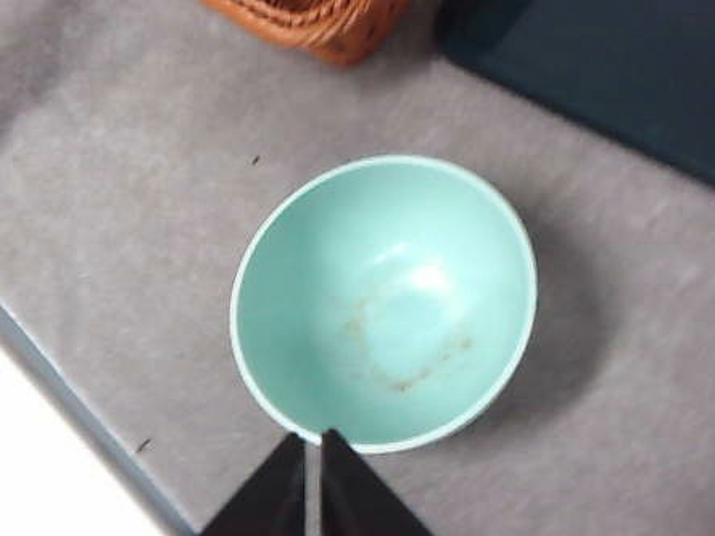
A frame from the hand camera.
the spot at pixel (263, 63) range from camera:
41.5 centimetres
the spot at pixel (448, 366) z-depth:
31.4 centimetres
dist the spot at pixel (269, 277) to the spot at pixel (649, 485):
16.9 centimetres
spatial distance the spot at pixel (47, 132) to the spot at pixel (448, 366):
29.5 centimetres
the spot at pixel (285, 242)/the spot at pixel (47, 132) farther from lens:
the spot at pixel (47, 132)
